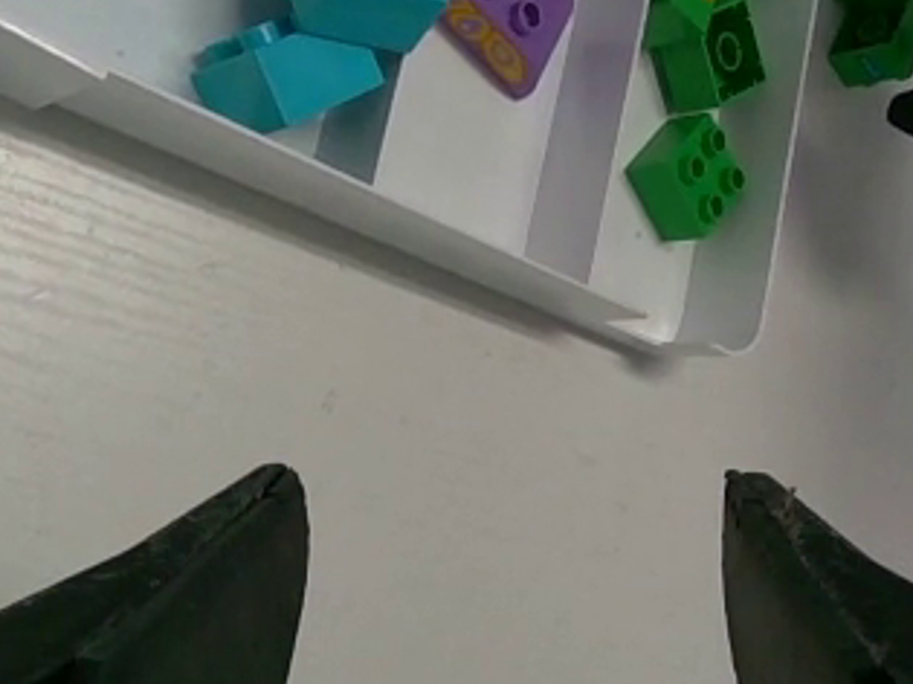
<question>Do you know how wide the green lego at 685,175 is in cm? Format: JSON</question>
<answer>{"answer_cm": 3.7}</answer>
<question>Quick one: depth of the green lego at 685,175 in cm? Format: JSON</question>
<answer>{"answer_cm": 38.1}</answer>
